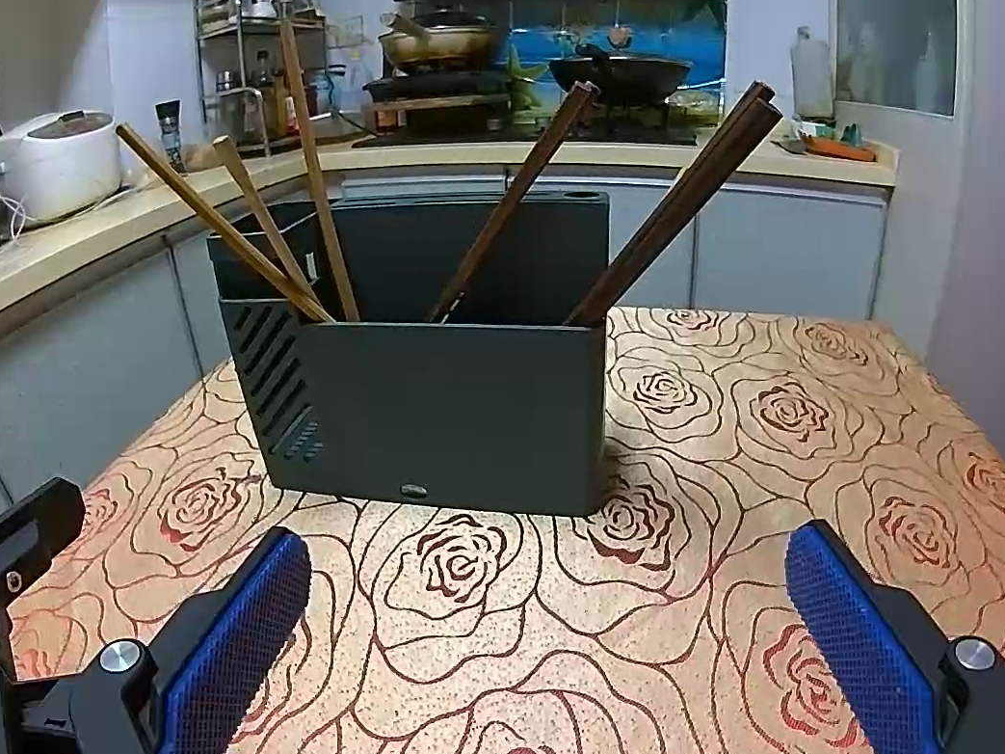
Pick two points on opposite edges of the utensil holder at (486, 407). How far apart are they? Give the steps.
Actual size ~ 16.9 cm
Opposite edges: (408, 197), (408, 501)
Size in pixels = 501 - 197 = 304 px
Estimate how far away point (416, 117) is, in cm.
132.6
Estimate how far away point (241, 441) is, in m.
0.390
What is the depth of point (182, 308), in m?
0.835
